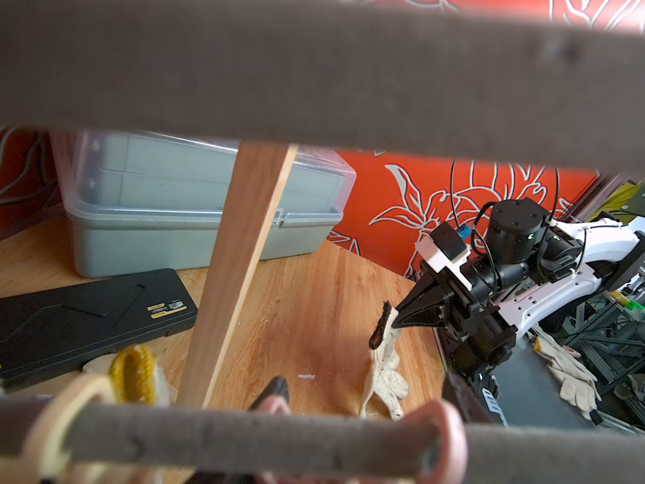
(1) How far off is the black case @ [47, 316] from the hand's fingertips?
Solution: Approx. 0.366 meters.
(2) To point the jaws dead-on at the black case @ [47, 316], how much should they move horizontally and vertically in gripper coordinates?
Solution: 0.318 meters to the left; 0.105 meters down.
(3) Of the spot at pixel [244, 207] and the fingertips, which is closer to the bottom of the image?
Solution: The fingertips.
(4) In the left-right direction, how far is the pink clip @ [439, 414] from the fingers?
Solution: 0.017 meters to the right.
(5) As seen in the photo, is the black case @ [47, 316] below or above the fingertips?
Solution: Above.
